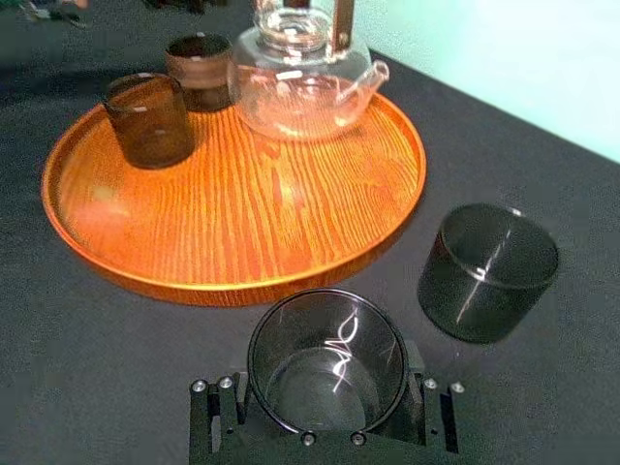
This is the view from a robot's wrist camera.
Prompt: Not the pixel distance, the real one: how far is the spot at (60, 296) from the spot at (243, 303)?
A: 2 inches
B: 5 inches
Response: B

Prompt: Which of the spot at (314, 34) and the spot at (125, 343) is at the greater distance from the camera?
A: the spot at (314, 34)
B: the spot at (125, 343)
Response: A

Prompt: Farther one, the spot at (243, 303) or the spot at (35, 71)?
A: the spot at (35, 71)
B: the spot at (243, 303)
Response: A

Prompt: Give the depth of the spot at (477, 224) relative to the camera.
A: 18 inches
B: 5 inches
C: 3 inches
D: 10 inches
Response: D

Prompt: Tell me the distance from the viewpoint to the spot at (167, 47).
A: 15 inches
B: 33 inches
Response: A

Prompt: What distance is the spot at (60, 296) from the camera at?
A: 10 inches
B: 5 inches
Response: A

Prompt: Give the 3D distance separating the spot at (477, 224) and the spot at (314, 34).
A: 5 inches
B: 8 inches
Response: B

